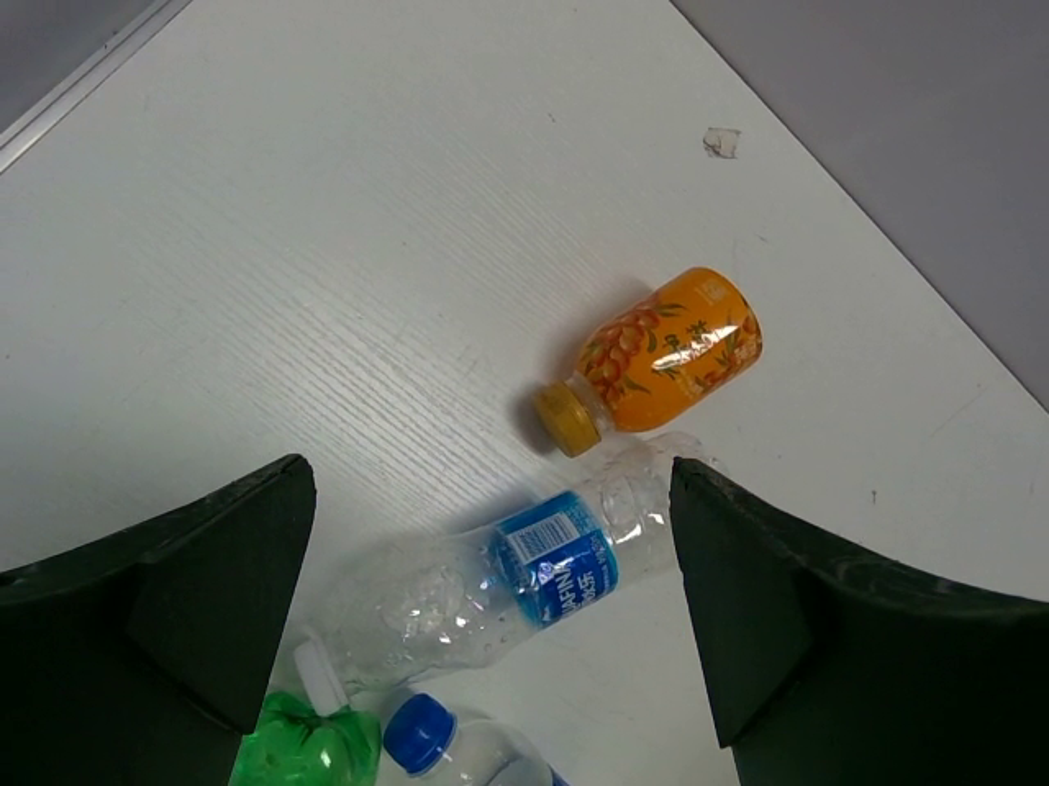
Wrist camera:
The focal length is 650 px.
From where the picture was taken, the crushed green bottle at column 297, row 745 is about 26.1 centimeters away.
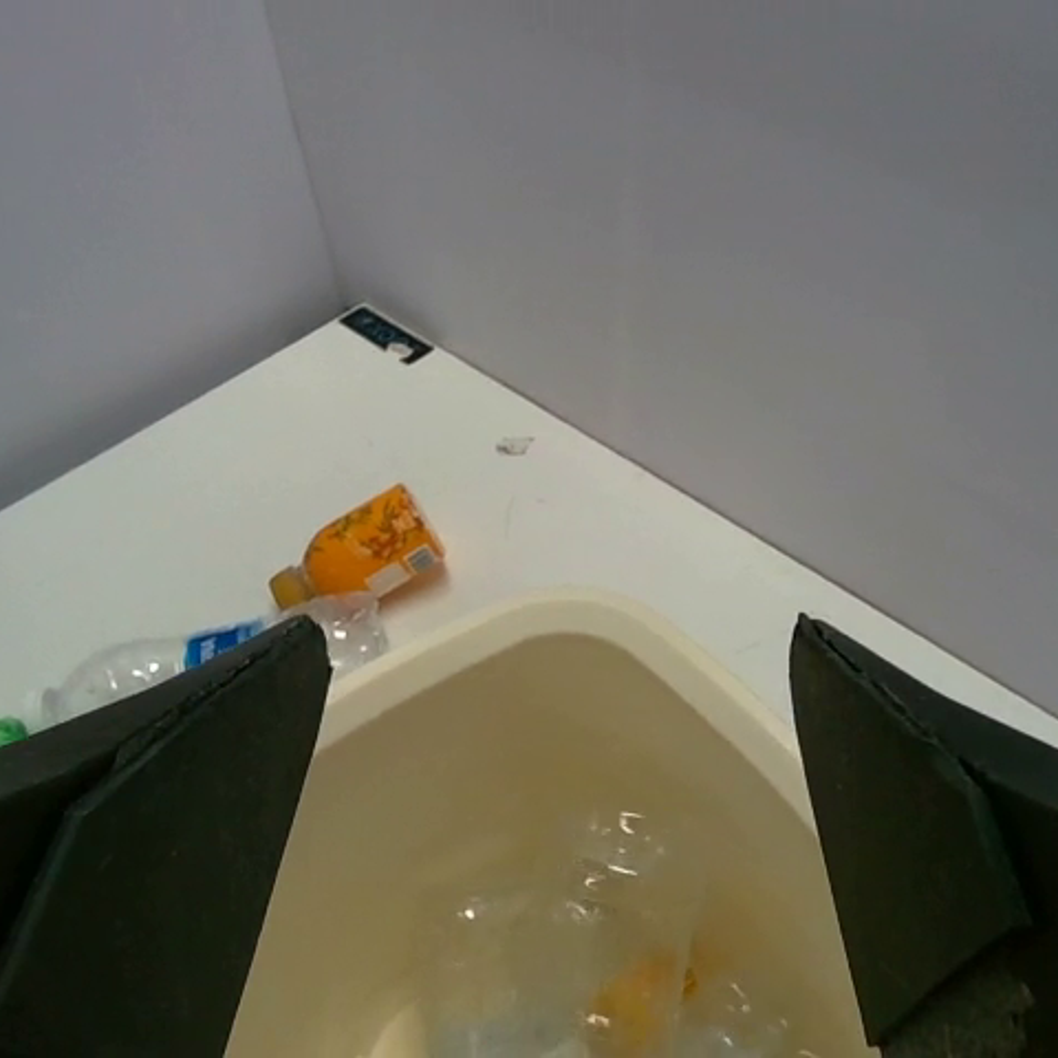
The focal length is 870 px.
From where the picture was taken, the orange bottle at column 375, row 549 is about 59.1 centimeters away.
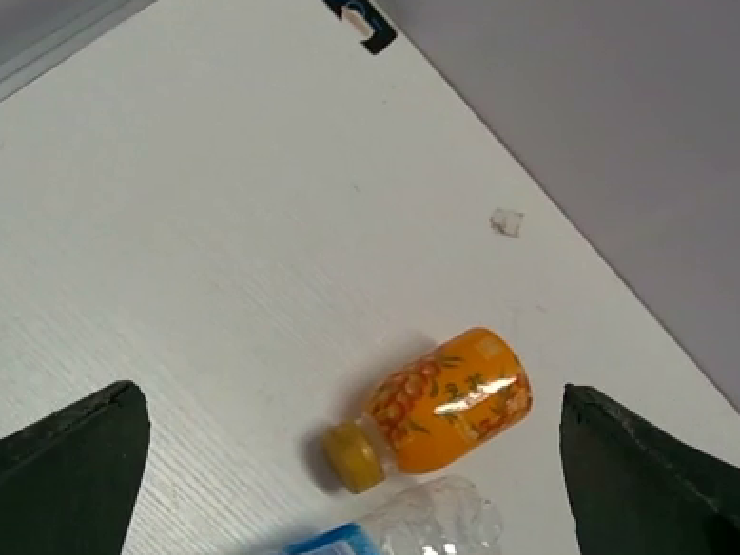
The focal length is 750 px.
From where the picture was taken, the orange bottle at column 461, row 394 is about 41.4 centimeters away.
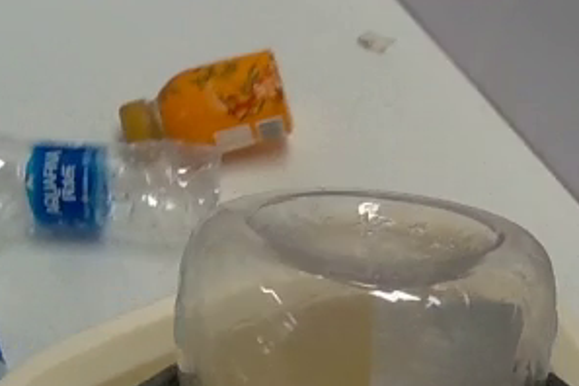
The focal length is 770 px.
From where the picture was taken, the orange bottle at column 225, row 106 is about 53.1 centimeters away.
